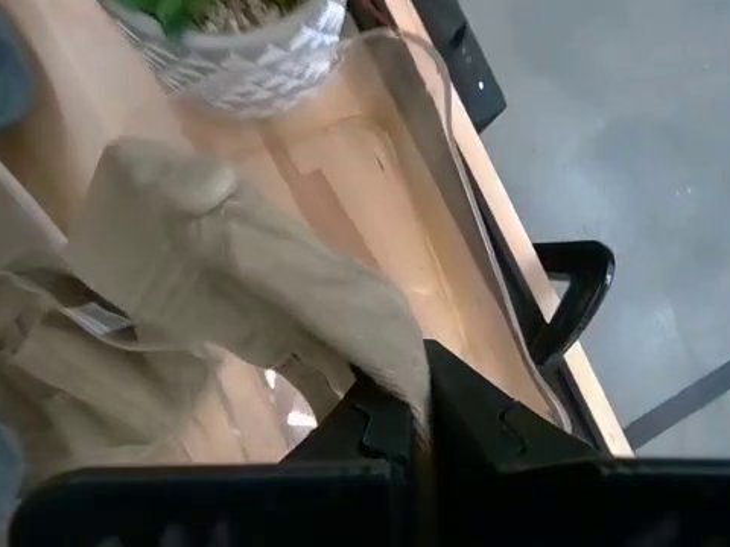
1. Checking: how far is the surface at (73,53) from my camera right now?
about 319 mm
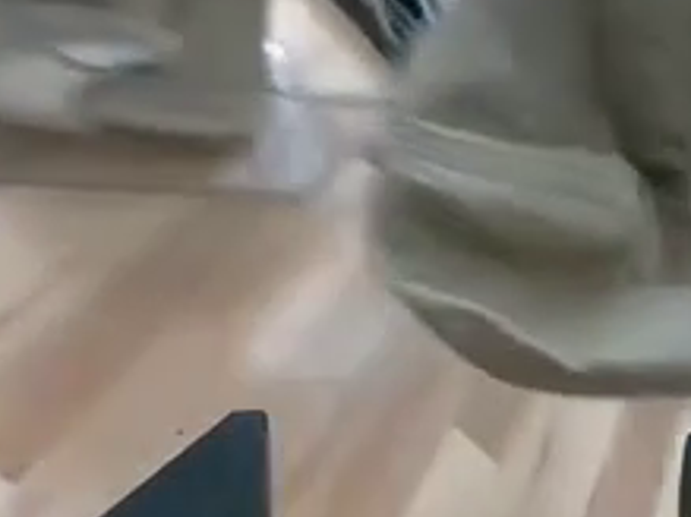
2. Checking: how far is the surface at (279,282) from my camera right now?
about 498 mm
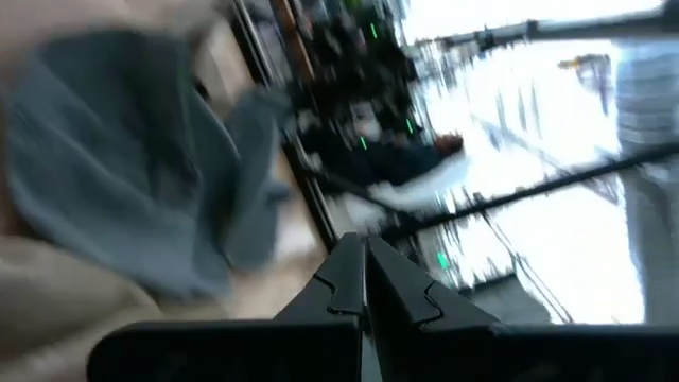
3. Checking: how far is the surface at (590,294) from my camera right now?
about 2880 mm
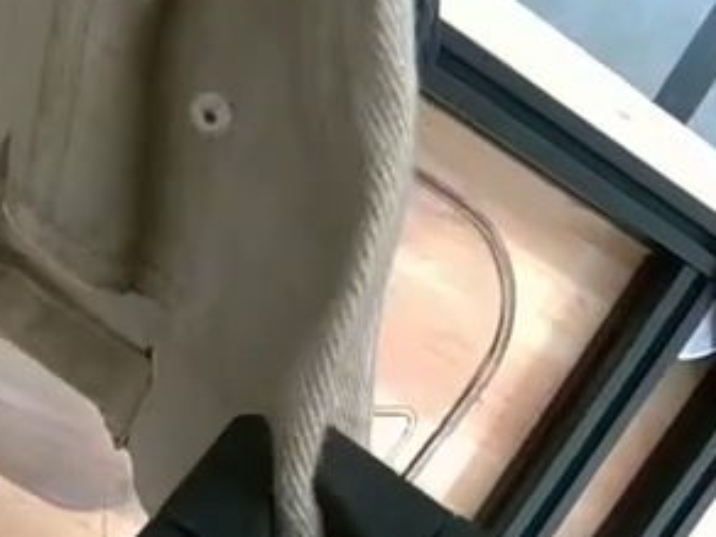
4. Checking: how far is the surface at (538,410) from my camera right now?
about 320 mm
